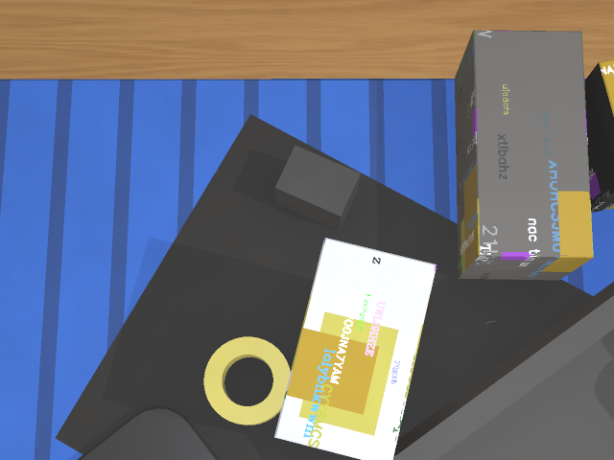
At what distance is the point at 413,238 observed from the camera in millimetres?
623

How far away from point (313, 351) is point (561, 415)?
8.57 inches

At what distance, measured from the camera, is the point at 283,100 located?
0.645 meters

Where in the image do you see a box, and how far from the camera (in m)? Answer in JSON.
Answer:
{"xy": [522, 156], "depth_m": 0.553}

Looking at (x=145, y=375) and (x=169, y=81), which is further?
(x=169, y=81)

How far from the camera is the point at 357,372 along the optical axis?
454 mm

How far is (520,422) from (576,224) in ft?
0.445

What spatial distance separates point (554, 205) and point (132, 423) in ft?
0.948

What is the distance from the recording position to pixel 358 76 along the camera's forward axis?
155.9 cm

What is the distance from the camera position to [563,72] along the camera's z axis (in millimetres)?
564

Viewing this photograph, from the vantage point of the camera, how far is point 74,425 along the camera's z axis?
59.8 centimetres

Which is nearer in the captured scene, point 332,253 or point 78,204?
point 332,253

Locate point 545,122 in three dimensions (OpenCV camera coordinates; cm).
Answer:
(14.1, -6.4, 55.7)

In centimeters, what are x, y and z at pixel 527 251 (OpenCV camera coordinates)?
(12.6, 1.2, 54.0)

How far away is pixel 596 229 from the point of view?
0.624 metres

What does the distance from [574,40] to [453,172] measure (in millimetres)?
118

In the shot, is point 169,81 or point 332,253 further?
point 169,81

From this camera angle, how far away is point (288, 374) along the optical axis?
58.5 centimetres
